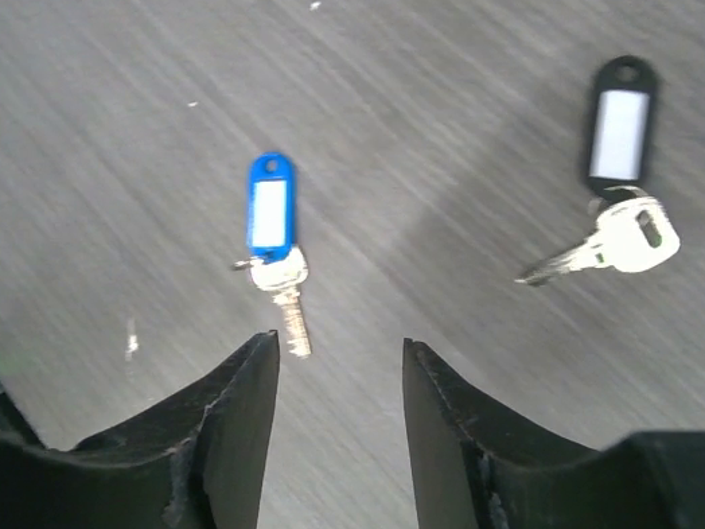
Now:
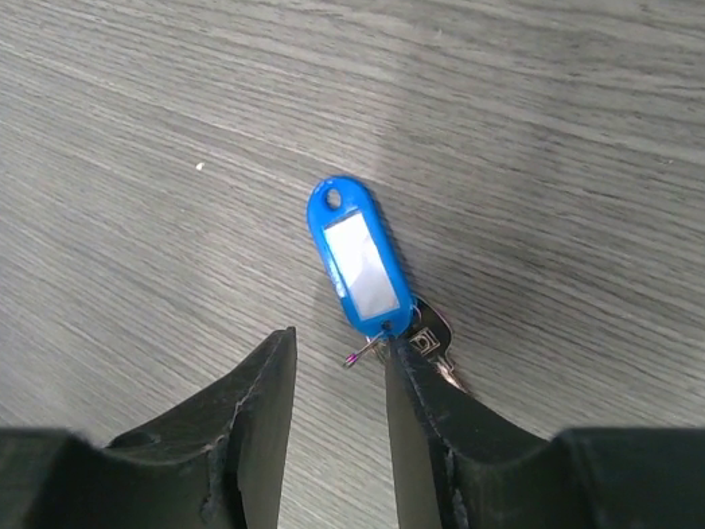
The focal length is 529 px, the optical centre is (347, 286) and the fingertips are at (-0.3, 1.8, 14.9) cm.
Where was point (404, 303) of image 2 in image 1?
[286, 244]
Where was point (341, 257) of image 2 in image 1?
[259, 203]
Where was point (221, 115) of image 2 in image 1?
[223, 81]
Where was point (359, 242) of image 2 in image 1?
[276, 199]
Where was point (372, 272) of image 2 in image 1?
[274, 221]
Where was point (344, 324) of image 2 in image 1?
[242, 244]
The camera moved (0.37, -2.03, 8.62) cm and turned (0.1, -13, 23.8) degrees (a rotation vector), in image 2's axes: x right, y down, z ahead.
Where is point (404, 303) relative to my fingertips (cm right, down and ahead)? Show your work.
In image 1: (286, 244)
Lens distortion: small
Without the rotation = (286, 244) rotated by (-0.1, 13, -23.8) degrees = (392, 249)
Disparity in y = 249 - 303 = -54 px
Pixels from centre = 249 - 286 = -37 px
Depth = (focal length * move down - pixels from centre * move ahead) / disparity = (529 * (-2.03) - (-37) * 8.62) / (-54) = (-1073.87 - (-318.94)) / (-54) = -754.93 / (-54) = 14.0 cm
Right of the camera = (x - centre x) * depth / focal length = (404 - 347) * 14.0 / 529 = 1.5 cm
Down from the camera = (y - centre y) * depth / focal length = (303 - 286) * 14.0 / 529 = 0.4 cm
Offset = (right, down, depth) - fingertips = (1.5, 0.4, 14.0) - (-0.3, 1.8, 14.9) = (1.8, -1.4, -0.9) cm
Would the fingertips close on that exact spot? maybe
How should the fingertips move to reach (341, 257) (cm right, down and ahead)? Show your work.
In image 1: (259, 203)
Lens distortion: small
Without the rotation = (259, 203) rotated by (-0.1, 13, -23.8) degrees = (351, 223)
Disparity in y = 223 - 257 = -34 px
Pixels from centre = 223 - 286 = -63 px
Depth = (focal length * move down - pixels from centre * move ahead) / disparity = (529 * (-2.03) - (-63) * 8.62) / (-34) = (-1073.87 - (-543.06)) / (-34) = -530.81 / (-34) = 15.6 cm
Right of the camera = (x - centre x) * depth / focal length = (341 - 347) * 15.6 / 529 = -0.2 cm
Down from the camera = (y - centre y) * depth / focal length = (257 - 286) * 15.6 / 529 = -0.9 cm
Offset = (right, down, depth) - fingertips = (-0.2, -0.9, 15.6) - (-0.3, 1.8, 14.9) = (0.1, -2.7, 0.7) cm
Would the fingertips close on that exact spot? no
